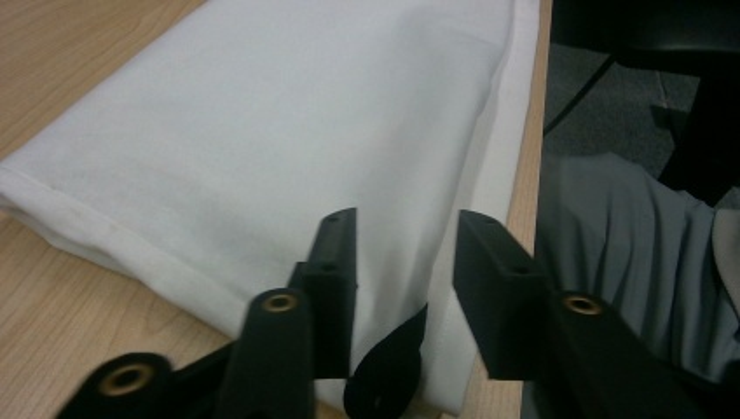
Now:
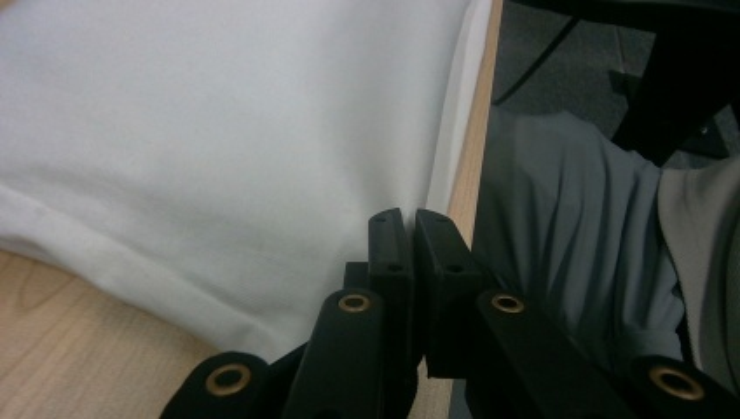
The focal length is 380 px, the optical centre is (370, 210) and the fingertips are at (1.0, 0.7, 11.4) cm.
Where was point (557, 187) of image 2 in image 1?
[605, 227]
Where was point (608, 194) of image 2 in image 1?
[659, 234]
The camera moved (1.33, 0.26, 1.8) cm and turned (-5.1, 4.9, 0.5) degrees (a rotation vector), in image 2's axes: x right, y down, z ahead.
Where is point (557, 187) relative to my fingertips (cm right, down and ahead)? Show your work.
In image 1: (605, 227)
Lens distortion: small
With the camera's turn undone = (605, 227) rotated by (5.1, -4.9, -0.5) degrees = (562, 191)
Parallax in x = 562 - 557 = 5 px, too small to triangulate
Estimated depth ≈ 29.9 cm
Right of the camera = (x - centre x) × depth / focal length = (557 - 370) × 29.9 / 380 = 14.7 cm
Down from the camera = (y - centre y) × depth / focal length = (187 - 210) × 29.9 / 380 = -1.8 cm
Offset = (right, down, depth) - fingertips = (14.7, -1.8, 29.9) - (1.0, 0.7, 11.4) = (13.7, -2.5, 18.5) cm
Would closing now pinch that exact spot? no
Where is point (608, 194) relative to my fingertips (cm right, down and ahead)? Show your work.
In image 1: (659, 234)
Lens distortion: small
With the camera's turn undone = (659, 234) rotated by (5.1, -4.9, -0.5) degrees = (610, 197)
Parallax in y = 197 - 194 = 3 px, too small to triangulate
Estimated depth ≈ 30.1 cm
Right of the camera ≈ 19.0 cm
Down from the camera ≈ -1.2 cm
Offset = (right, down, depth) - fingertips = (19.0, -1.2, 30.1) - (1.0, 0.7, 11.4) = (18.0, -1.9, 18.7) cm
Would closing now pinch that exact spot? no
